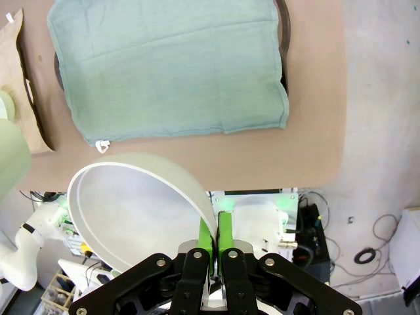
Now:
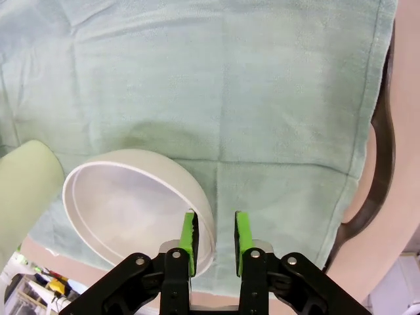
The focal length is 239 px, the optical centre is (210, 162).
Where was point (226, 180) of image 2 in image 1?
[217, 35]
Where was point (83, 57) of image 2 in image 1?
out of view
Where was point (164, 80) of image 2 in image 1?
out of view
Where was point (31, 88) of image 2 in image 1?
[110, 16]
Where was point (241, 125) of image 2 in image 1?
[219, 9]
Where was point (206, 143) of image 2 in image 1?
[205, 19]
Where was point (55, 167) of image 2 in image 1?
[122, 55]
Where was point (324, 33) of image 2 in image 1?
out of view
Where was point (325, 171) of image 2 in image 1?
[263, 24]
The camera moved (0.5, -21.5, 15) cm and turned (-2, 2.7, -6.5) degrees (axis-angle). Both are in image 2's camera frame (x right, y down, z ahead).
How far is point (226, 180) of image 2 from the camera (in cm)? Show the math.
In image 1: (217, 35)
Lens distortion: too large to triangulate
Depth by eye ≈ 17.3 cm
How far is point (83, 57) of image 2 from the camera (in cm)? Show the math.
In image 1: out of view, so can't triangulate
Depth by eye ≈ 14.6 cm
